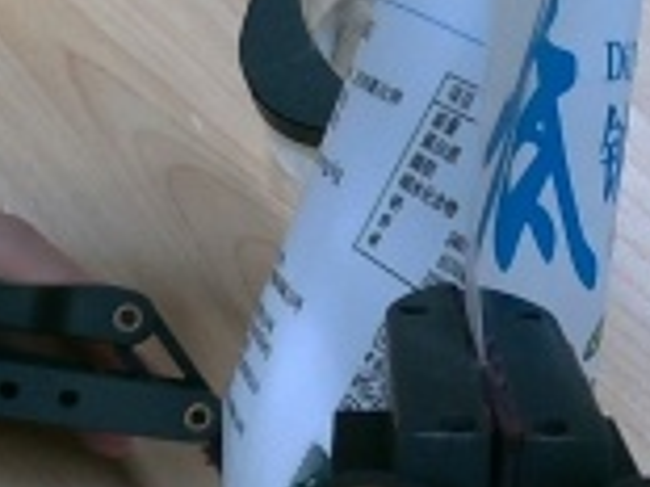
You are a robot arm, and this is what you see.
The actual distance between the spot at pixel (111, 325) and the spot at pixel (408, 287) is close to 6.0 centimeters.
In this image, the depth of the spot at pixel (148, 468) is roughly 25.9 centimeters.
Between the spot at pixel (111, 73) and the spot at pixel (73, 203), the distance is 4.0 centimeters.
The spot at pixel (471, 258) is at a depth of 12.4 centimeters.
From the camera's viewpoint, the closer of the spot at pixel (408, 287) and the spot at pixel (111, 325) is the spot at pixel (408, 287).
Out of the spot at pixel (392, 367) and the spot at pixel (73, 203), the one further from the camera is the spot at pixel (73, 203).
